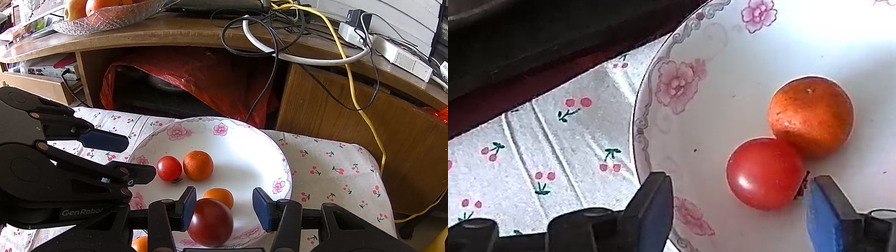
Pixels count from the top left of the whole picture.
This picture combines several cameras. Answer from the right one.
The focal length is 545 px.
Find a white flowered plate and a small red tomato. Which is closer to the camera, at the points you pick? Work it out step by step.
White flowered plate: pixel (883, 7), depth ≈ 26.8 cm
Small red tomato: pixel (764, 173), depth ≈ 20.2 cm
Comparison: 20.2 < 26.8
Closer to the camera: small red tomato
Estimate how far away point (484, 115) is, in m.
0.352
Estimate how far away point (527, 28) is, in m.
0.356
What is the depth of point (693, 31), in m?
0.254
